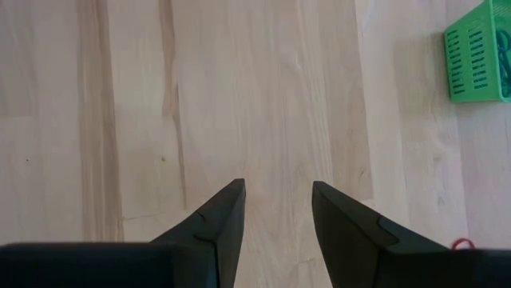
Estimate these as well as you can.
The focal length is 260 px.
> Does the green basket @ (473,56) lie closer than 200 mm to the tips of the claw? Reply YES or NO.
NO
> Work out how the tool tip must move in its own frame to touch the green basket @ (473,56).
right by 225 mm, up by 48 mm, forward by 203 mm
